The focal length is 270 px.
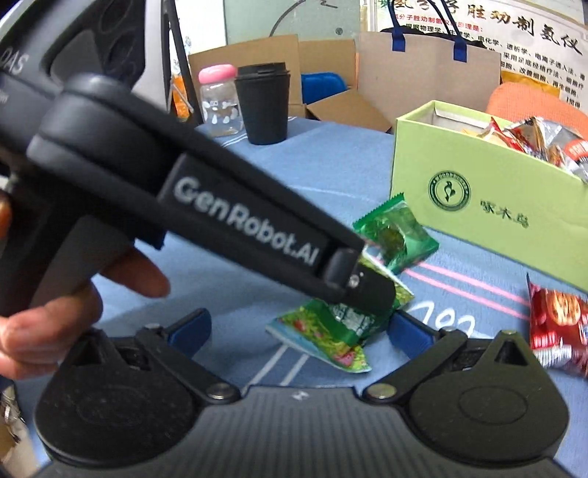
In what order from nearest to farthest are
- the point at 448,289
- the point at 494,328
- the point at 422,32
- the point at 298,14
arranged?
the point at 494,328, the point at 448,289, the point at 422,32, the point at 298,14

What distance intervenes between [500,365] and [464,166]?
165 mm

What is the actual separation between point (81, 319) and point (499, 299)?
23.9 centimetres

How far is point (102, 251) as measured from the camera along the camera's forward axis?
0.246 ft

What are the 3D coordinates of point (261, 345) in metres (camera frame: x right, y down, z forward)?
(-0.024, 0.058, 0.149)

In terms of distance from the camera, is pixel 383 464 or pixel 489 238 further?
pixel 489 238

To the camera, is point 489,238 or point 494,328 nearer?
point 494,328

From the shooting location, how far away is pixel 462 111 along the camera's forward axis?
0.871 feet

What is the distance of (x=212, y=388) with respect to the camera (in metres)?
0.06

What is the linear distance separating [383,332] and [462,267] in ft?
0.29

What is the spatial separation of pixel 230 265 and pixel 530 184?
9.32 inches

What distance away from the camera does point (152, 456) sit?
32 millimetres

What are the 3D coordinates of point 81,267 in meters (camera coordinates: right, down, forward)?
(-0.077, 0.008, 0.072)

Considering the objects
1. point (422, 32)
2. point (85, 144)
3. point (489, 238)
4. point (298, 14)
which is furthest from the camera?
point (298, 14)

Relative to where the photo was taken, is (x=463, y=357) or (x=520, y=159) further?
(x=520, y=159)

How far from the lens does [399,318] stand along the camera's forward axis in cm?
11.9

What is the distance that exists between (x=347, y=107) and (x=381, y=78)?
195 mm

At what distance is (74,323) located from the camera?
70 mm

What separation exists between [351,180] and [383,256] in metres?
0.13

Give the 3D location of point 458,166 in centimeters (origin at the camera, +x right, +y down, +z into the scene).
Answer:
(11.8, -6.0, 17.8)

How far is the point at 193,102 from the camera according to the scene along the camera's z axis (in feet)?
1.96

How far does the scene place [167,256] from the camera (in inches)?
8.36

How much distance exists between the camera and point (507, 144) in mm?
179
